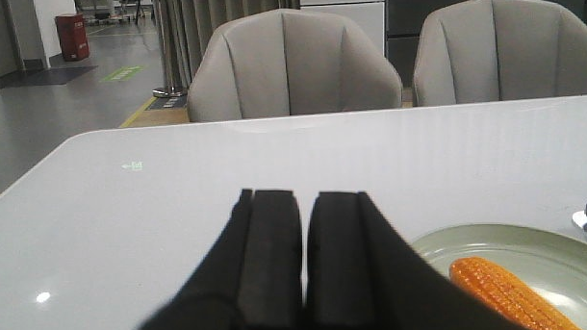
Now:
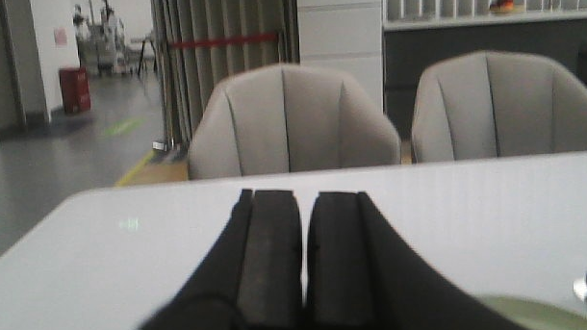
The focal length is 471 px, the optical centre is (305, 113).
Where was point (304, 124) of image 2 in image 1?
[305, 69]
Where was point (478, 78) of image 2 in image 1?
[483, 22]
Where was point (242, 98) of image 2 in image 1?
[242, 43]
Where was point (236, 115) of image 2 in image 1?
[236, 59]
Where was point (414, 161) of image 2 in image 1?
[415, 104]
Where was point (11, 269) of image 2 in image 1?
[15, 205]
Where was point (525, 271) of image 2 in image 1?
[524, 206]
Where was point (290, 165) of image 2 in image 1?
[290, 108]
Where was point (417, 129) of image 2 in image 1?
[419, 73]
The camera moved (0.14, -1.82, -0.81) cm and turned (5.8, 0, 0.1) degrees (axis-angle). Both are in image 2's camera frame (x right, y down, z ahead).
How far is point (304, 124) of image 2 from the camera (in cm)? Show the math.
In image 1: (305, 69)
Lens distortion: small
With the camera's turn undone = (305, 69) rotated by (-5.8, 0, -0.1) degrees = (305, 117)
Parallax in y = 117 - 124 = -7 px, too small to triangulate
Depth by eye: about 115.1 cm
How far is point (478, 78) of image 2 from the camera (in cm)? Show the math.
In image 1: (483, 22)
Lens distortion: small
With the camera's turn undone = (483, 22) rotated by (-5.8, 0, -0.1) degrees = (480, 70)
Parallax in y = 70 - 78 = -8 px, too small to triangulate
Depth by eye: about 120.1 cm
